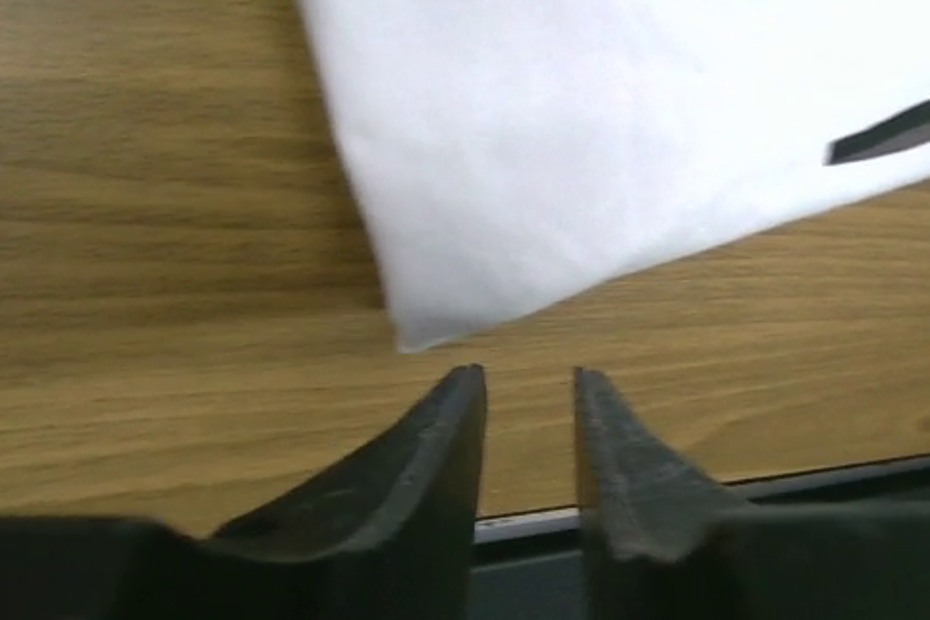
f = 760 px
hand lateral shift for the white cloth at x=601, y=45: right: 0.014 meters
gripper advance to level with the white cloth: 0.047 meters
